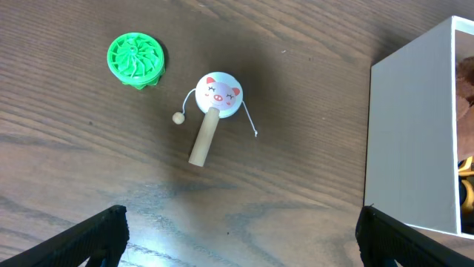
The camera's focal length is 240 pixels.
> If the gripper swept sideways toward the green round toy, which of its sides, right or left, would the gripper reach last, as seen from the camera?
Left
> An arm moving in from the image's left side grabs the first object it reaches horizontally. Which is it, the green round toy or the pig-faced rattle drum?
The green round toy
